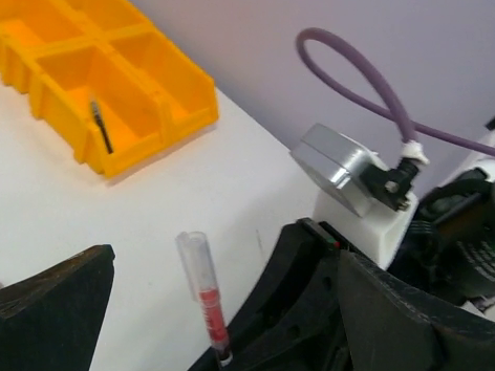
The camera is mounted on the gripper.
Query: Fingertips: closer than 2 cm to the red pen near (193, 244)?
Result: no
